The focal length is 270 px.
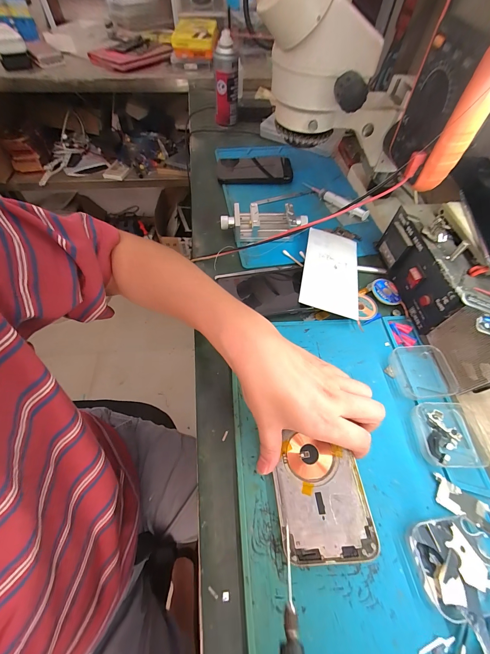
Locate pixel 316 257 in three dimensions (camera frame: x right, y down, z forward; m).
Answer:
(0.106, -0.103, 0.401)

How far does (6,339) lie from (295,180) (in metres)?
0.52

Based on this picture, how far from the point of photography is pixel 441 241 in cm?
32.6

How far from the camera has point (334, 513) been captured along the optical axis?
23.2 centimetres

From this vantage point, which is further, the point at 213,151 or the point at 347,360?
the point at 213,151

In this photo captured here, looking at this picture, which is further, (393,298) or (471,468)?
(393,298)

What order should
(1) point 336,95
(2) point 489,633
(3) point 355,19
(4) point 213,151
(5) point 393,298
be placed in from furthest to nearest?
(4) point 213,151 → (5) point 393,298 → (1) point 336,95 → (3) point 355,19 → (2) point 489,633

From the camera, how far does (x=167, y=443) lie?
18.55 inches

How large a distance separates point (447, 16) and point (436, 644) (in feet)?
1.68

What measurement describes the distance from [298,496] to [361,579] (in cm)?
7.9

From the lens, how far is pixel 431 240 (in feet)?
1.07

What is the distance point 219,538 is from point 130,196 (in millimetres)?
1462

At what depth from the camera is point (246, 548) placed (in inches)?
9.22

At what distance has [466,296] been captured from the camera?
276 mm

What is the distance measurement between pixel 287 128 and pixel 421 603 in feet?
1.74

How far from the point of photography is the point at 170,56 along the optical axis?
2.385ft

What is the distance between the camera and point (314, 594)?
22.2cm

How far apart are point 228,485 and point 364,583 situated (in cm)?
13.6

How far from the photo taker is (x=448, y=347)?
31.6 cm

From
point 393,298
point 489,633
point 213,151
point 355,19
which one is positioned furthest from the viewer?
point 213,151

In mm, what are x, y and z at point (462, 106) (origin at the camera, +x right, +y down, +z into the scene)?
(185, -187, 228)

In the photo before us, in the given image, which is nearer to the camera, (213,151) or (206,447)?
(206,447)

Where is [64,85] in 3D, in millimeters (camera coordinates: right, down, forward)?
(-446, -597, 666)
